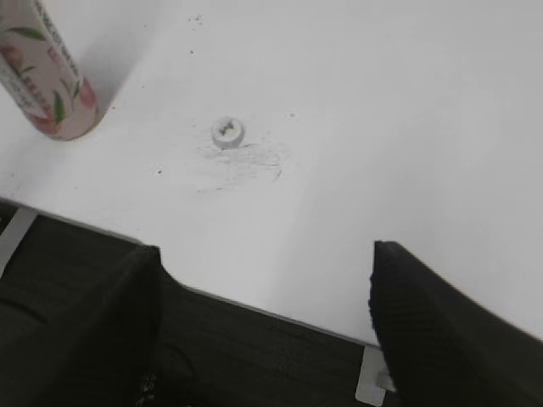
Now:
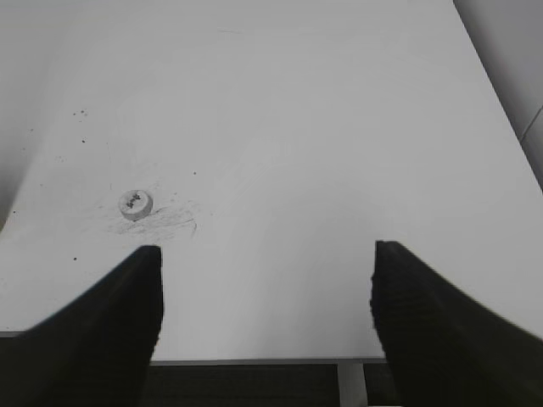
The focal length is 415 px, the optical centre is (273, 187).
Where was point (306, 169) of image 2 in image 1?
[413, 144]
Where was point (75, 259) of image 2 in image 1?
[158, 172]
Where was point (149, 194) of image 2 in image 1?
[243, 126]
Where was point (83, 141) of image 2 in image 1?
[191, 51]
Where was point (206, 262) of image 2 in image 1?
[282, 213]
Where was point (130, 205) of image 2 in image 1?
[222, 132]
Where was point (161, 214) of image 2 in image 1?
[249, 150]
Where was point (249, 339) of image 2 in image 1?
[304, 303]
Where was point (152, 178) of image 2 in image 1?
[249, 109]
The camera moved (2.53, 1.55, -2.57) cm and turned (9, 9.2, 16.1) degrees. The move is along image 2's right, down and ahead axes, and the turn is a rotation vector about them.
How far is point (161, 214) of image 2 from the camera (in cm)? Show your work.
Same point in image 1: (249, 150)
Lens distortion: small
With the camera's turn undone = (249, 150) rotated by (-9, -9.2, -16.1) degrees = (181, 232)
Parallax in x = 181 - 161 = 20 px
Pixels from centre = 181 - 273 = -92 px
Depth = (focal length · move right - pixels from centre · move ahead) / parallax = (415 · 2.53 - (-92) · (-2.57)) / 20 = (1049.95 - 236.44) / 20 = 813.51 / 20 = 40.7 cm
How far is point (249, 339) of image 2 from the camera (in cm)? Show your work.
Same point in image 1: (304, 303)
Lens distortion: small
With the camera's turn undone = (304, 303) rotated by (-9, -9.2, -16.1) degrees = (280, 371)
Parallax in y = 371 - 339 = 32 px
Pixels from centre = 371 - 187 = 184 px
Depth = (focal length · move down - pixels from centre · move ahead) / parallax = (415 · 1.55 - 184 · (-2.57)) / 32 = (643.25 - (-472.88)) / 32 = 1116.13 / 32 = 34.9 cm
